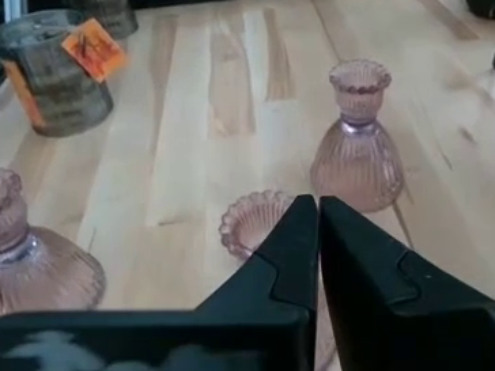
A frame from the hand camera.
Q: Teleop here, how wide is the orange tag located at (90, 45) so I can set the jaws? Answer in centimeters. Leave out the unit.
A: 4.5
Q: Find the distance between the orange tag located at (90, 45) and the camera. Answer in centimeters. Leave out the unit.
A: 37.6
